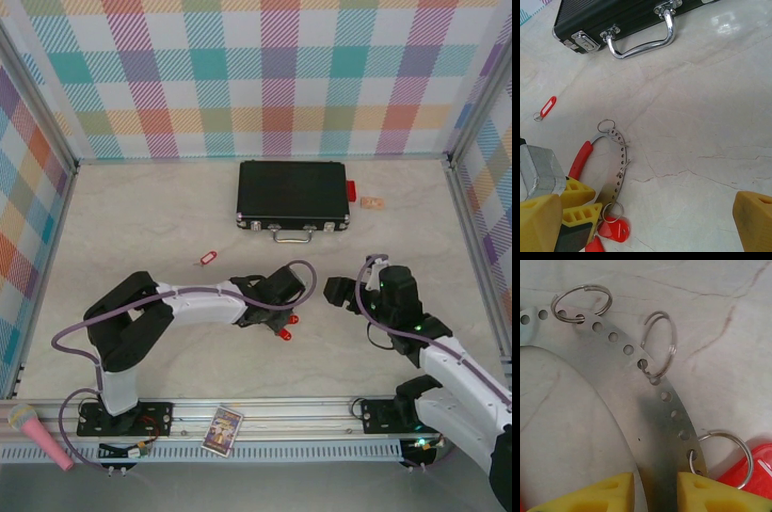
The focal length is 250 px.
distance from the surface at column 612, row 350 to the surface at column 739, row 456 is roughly 6.7 centimetres
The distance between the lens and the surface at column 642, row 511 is 9.9 centimetres.
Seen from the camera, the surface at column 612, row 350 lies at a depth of 10.3 centimetres.
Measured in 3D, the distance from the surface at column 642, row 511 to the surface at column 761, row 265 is 11.1 centimetres.
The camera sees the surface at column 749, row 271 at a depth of 9.9 centimetres.
